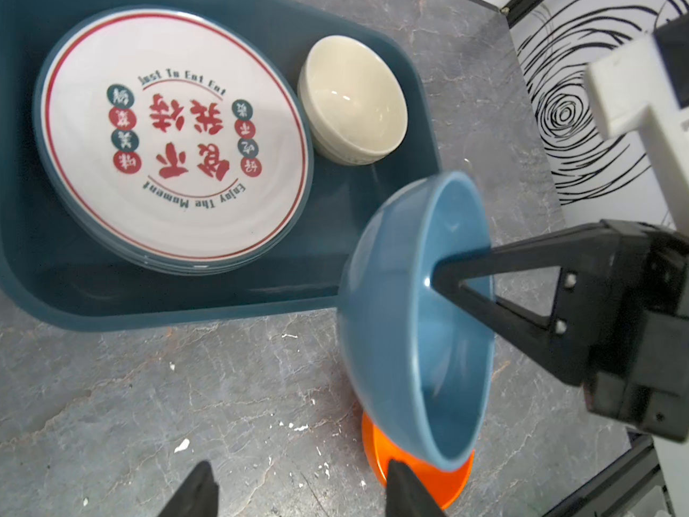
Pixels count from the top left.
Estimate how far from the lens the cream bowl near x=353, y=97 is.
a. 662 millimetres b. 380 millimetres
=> b
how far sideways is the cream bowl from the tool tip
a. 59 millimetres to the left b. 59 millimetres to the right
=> b
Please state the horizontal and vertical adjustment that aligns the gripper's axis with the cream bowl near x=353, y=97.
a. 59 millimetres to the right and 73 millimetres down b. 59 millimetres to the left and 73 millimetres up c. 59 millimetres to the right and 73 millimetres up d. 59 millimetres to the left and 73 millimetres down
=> c
